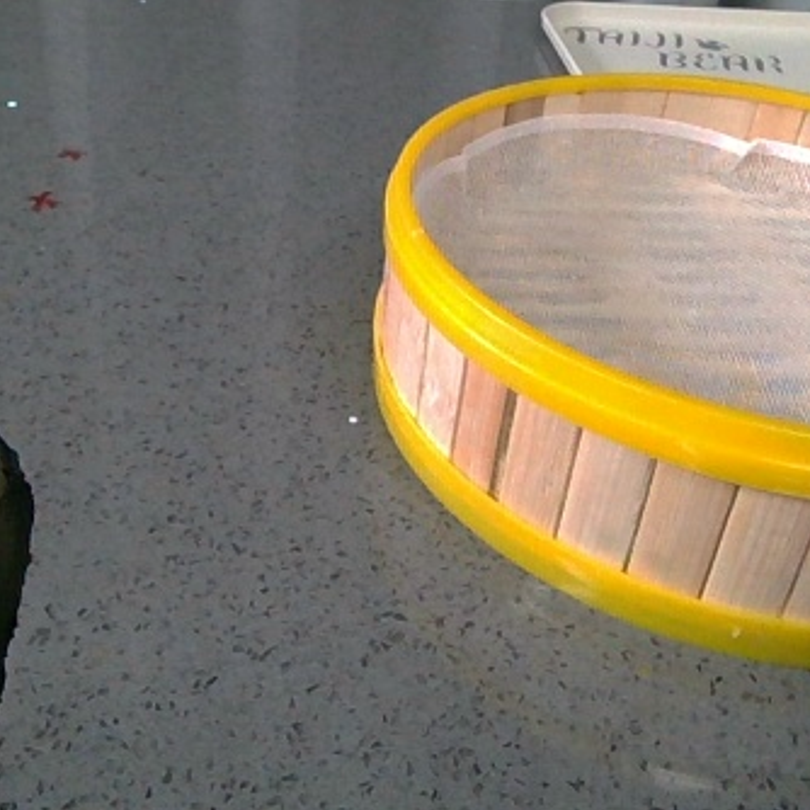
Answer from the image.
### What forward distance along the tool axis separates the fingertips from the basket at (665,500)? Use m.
0.085 metres

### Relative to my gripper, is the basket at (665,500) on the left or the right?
Right

